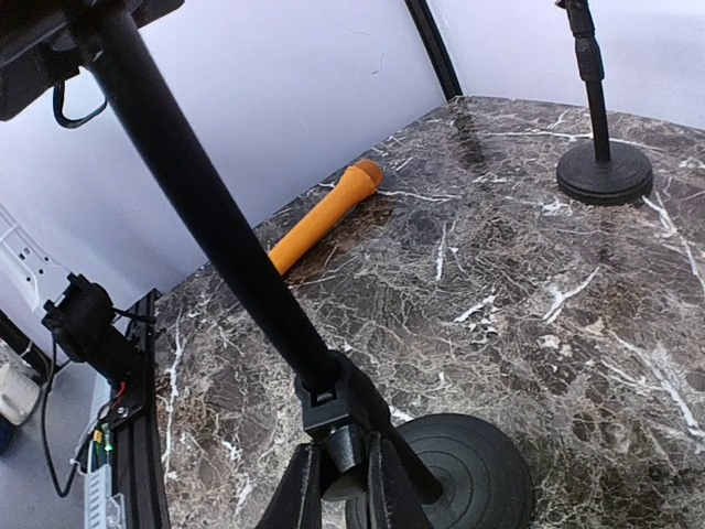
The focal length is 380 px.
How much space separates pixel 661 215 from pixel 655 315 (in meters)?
0.118

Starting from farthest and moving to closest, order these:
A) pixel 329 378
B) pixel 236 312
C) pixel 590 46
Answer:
pixel 236 312 > pixel 590 46 > pixel 329 378

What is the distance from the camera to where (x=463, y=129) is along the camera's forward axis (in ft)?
1.822

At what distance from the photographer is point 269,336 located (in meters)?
0.092

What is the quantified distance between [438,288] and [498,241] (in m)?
0.075

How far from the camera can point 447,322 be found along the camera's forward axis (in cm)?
29.5

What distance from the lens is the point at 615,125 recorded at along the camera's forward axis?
38.3 cm

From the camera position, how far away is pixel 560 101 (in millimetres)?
511

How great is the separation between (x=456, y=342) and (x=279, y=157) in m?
0.485

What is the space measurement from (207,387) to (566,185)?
0.424 meters

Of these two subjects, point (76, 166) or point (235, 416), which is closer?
point (235, 416)

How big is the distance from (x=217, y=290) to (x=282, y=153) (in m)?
0.275

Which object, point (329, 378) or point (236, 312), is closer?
point (329, 378)

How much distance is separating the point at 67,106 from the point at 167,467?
54.3 centimetres

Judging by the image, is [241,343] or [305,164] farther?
[305,164]

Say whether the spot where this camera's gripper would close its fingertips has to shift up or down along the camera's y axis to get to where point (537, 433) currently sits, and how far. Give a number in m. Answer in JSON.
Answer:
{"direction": "down", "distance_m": 0.050}

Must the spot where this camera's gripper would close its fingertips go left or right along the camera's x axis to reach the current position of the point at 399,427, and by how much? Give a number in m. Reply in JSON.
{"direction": "right", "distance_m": 0.038}

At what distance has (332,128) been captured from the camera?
2.178ft

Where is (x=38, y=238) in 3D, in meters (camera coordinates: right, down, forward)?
(-0.526, -0.046, 0.504)

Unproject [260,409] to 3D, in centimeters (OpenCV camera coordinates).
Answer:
(-7.2, 12.7, 31.1)

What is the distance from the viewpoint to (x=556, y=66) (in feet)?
1.551

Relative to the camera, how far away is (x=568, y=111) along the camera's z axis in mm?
456

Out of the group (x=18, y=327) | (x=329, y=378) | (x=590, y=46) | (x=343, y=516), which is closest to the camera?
(x=343, y=516)

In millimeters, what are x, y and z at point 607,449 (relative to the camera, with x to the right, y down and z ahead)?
(153, 106, 162)

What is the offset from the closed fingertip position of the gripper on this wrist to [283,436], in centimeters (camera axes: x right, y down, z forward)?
(-4.7, 8.5, 18.4)

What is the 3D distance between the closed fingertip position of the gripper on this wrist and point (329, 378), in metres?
0.022

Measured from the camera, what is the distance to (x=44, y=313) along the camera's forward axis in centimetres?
33.7
